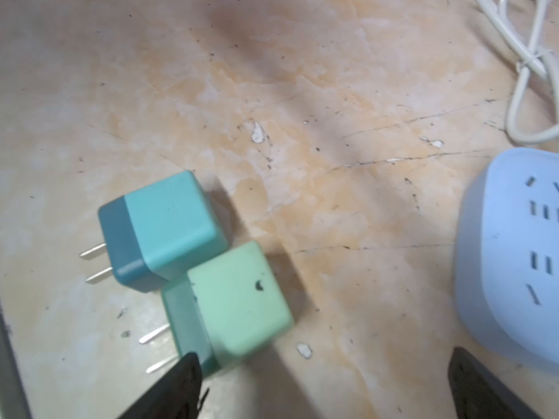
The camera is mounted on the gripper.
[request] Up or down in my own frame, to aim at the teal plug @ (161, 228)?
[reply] Up
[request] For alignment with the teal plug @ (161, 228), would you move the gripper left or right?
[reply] Left
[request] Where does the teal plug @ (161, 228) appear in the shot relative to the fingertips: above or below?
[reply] Above
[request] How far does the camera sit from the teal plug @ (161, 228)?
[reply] 12.4 centimeters
